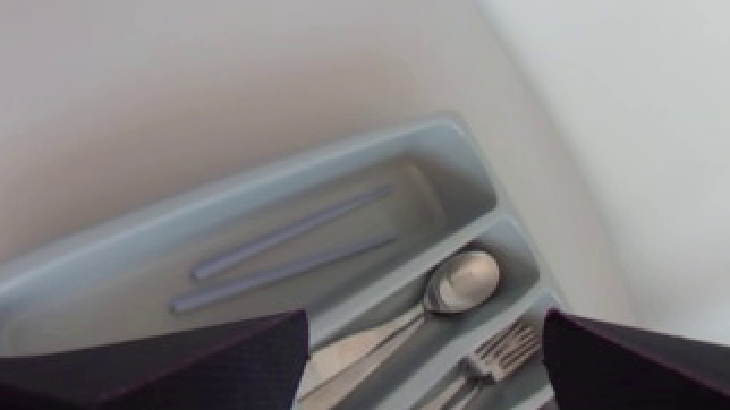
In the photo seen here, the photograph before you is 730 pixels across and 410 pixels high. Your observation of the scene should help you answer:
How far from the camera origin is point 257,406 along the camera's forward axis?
0.092 meters

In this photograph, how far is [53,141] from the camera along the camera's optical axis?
9.82 inches

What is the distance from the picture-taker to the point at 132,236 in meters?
0.220

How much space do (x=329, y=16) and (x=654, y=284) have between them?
0.541 metres

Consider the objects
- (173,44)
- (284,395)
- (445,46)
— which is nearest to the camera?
(284,395)

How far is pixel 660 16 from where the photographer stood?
520mm

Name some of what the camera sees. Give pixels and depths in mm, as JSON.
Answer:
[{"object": "spoon", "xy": [459, 282], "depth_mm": 369}, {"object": "fork", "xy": [502, 352], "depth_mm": 370}]

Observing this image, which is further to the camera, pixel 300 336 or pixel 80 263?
pixel 80 263

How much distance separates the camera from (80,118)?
0.264 metres

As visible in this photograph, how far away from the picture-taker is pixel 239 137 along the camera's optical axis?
333 mm

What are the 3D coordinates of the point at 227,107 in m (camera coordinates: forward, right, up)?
(0.336, -0.093, 0.065)

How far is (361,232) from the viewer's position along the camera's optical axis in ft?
1.187

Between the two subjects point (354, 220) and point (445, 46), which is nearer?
point (354, 220)

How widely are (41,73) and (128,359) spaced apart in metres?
0.267

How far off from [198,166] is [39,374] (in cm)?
26.1

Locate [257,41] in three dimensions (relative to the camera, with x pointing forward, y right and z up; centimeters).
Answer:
(37.8, -8.5, 12.4)

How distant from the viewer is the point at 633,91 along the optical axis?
57.3cm

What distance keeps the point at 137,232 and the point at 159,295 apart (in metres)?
0.050
